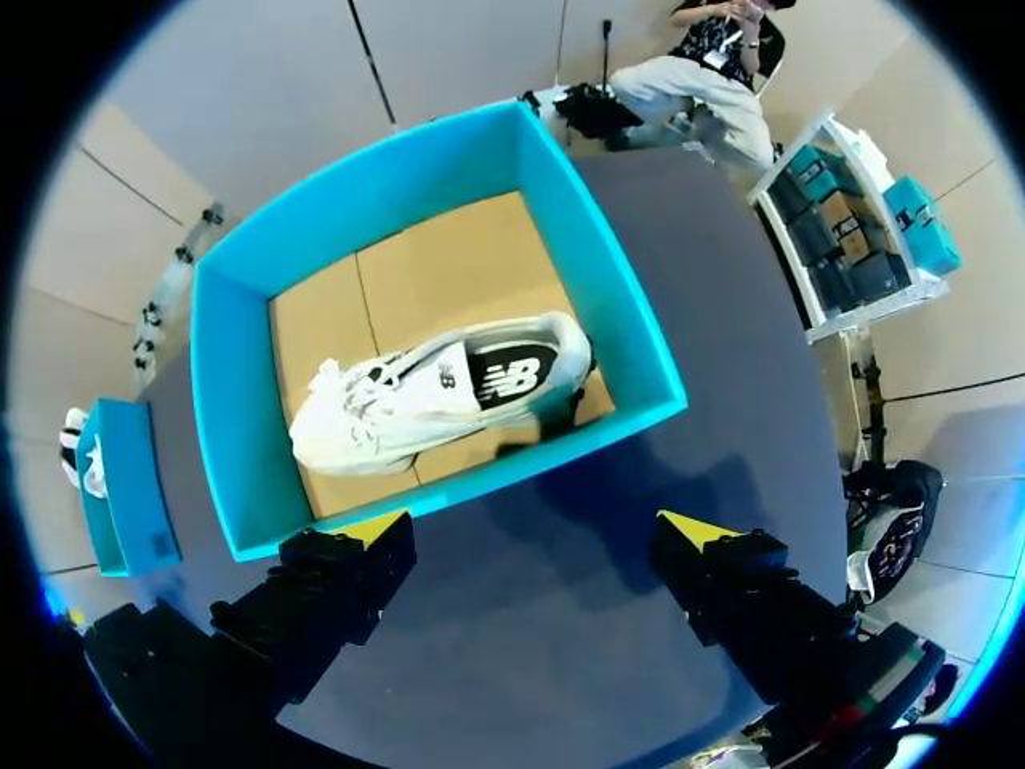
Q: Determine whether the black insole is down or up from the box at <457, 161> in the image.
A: Down
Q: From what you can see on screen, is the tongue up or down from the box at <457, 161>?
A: Down
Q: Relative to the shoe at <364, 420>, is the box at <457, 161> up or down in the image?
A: Up
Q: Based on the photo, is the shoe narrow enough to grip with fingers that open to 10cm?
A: Yes
